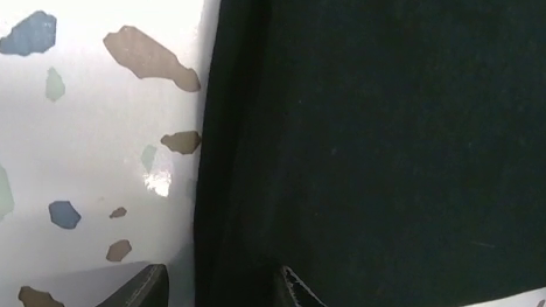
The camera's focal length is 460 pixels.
Input: Tell me the along-axis distance from the gripper's tips to the black cloth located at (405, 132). (Unit: centimetres)
Output: Around 6.0 cm to go.
Input: State the lateral offset of the black cloth with respect to the gripper tips. (Unit: centimetres)
Output: Roughly 7.4 cm to the right.
